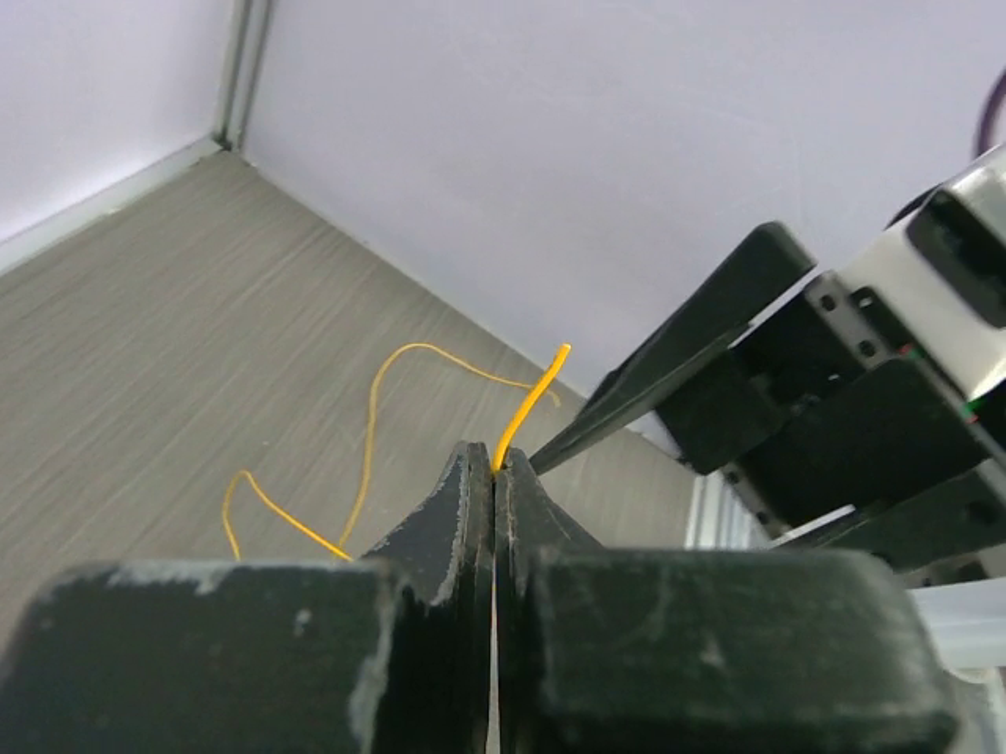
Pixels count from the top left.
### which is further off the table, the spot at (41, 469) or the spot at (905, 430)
the spot at (905, 430)

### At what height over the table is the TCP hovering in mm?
394 mm

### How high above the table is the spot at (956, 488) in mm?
426 mm

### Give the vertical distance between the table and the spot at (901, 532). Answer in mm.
407 mm

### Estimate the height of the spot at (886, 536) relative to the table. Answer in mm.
402 mm

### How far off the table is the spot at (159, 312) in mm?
0 mm

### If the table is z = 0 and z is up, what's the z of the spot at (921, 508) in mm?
415 mm

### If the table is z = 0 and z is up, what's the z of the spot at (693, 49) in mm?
367 mm

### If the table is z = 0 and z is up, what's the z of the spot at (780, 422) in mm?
387 mm

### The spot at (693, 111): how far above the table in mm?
326 mm

